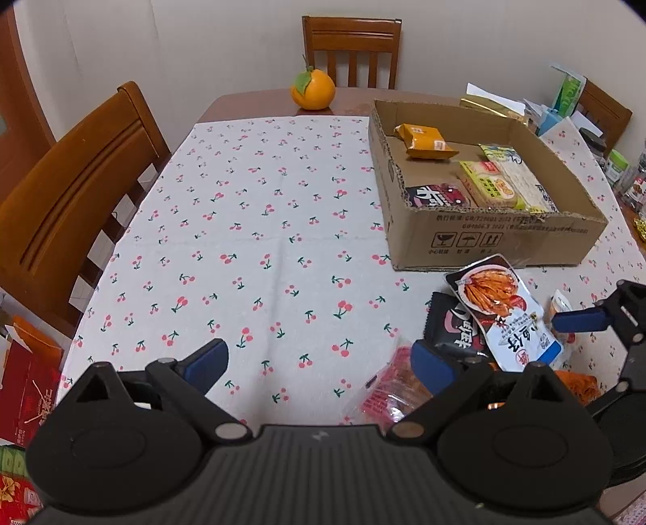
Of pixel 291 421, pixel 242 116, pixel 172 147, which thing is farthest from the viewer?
pixel 172 147

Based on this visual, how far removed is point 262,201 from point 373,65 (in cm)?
103.5

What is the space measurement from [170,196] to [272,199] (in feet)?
0.469

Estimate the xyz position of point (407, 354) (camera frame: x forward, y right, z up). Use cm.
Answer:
(20.5, 6.4, -6.0)

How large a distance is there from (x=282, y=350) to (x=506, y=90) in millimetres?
1528

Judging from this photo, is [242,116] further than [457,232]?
Yes

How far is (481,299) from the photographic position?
8.56 inches

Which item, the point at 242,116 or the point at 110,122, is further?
the point at 242,116

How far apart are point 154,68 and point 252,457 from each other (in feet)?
5.097

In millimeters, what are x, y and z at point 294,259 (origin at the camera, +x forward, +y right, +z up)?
(284, -24, 11)

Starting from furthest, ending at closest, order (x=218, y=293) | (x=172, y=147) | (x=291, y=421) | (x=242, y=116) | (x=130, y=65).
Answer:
(x=172, y=147)
(x=130, y=65)
(x=242, y=116)
(x=218, y=293)
(x=291, y=421)

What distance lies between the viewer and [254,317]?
9.71 inches

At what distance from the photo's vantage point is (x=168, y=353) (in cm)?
22.5

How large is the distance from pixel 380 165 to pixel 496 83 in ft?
4.218

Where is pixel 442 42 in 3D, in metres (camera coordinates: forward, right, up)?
(0.914, 0.518, 0.968)

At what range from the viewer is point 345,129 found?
0.446 meters

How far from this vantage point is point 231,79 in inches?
43.01

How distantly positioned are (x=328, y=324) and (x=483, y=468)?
0.658 feet

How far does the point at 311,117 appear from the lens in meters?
0.472

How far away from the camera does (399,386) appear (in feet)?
0.617

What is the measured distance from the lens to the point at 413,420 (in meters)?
0.063

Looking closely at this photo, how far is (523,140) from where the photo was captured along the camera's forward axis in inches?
13.91
